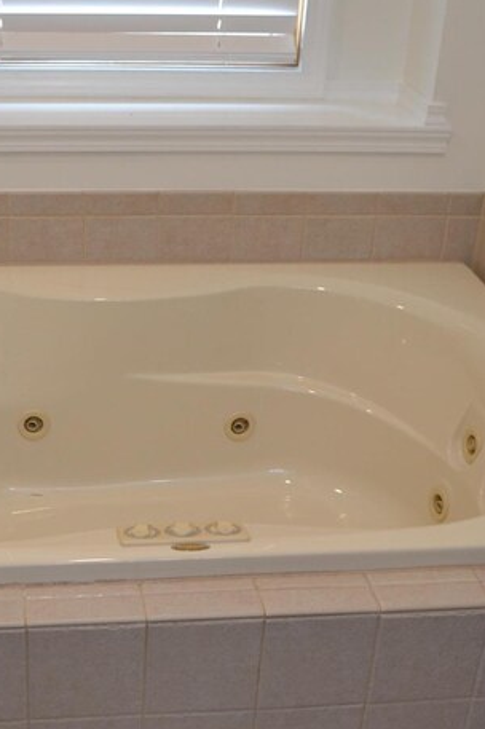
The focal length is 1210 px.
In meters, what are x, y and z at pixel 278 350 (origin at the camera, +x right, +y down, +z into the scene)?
(0.07, -0.03, 2.53)

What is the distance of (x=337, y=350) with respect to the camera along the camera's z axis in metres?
2.52

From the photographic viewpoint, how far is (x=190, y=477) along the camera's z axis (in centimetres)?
250

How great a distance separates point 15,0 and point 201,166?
0.50m

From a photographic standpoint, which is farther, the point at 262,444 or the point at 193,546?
the point at 262,444

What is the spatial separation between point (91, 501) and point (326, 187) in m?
0.81

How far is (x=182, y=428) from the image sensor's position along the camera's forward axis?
8.19 feet

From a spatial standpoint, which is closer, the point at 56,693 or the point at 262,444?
the point at 56,693

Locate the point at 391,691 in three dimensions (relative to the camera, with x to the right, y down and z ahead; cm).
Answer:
(21, 46, 171)

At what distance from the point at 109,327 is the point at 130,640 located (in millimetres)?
945

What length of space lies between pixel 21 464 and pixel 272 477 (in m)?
0.52

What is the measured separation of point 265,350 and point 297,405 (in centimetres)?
13

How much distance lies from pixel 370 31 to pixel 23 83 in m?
0.74

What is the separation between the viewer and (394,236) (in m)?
2.60

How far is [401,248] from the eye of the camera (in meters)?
2.61

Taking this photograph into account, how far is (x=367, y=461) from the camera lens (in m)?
2.48

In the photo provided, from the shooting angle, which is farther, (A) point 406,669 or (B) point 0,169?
(B) point 0,169

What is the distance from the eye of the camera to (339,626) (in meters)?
1.63

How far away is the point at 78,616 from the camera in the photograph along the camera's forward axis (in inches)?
61.5

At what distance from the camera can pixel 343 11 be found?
2.57 m

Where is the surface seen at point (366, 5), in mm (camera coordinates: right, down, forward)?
(253, -741, 2570)
